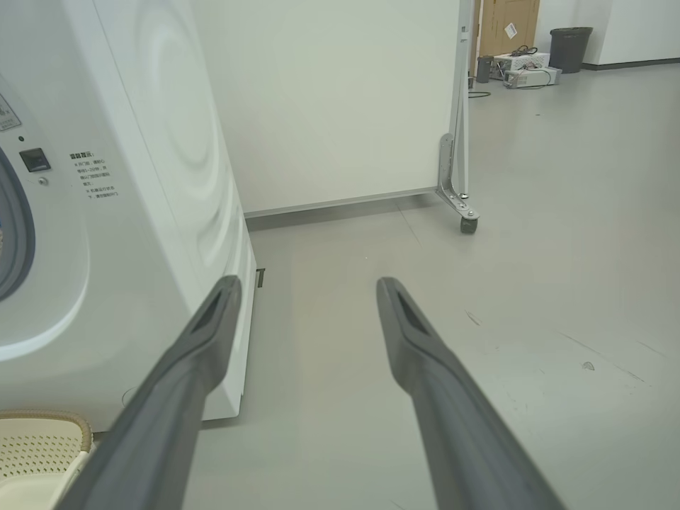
Q1. Does the camera see point (x=668, y=418) from a shorter distance than point (x=35, y=188)? Answer yes or no.
A1. no

Q2. please estimate depth for point (x=343, y=321)
A2. about 76.0 cm

Q3. Identify the one closer to the camera: point (x=574, y=230) or point (x=167, y=211).
A3. point (x=167, y=211)

Q4. is the camera less than 55 cm away from point (x=277, y=354)
Answer yes or no.
A4. no

Q5. Are the camera and point (x=84, y=292) separated by more than 20 cm? Answer yes or no.
A5. yes

